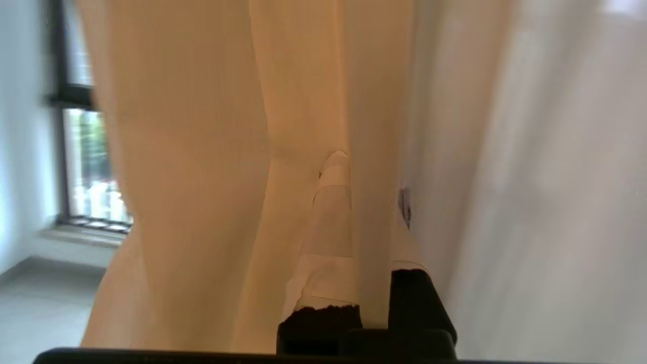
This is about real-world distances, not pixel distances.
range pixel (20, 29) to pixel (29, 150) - 0.618 m.
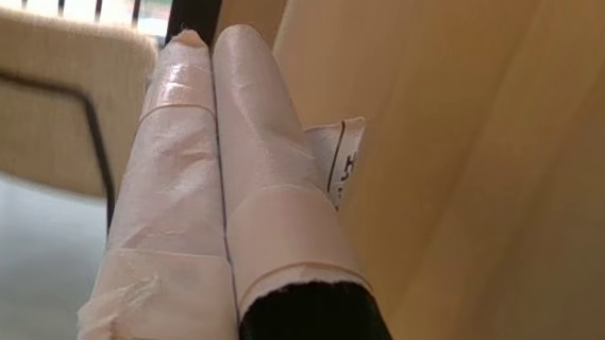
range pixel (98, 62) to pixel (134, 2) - 1.020 m.
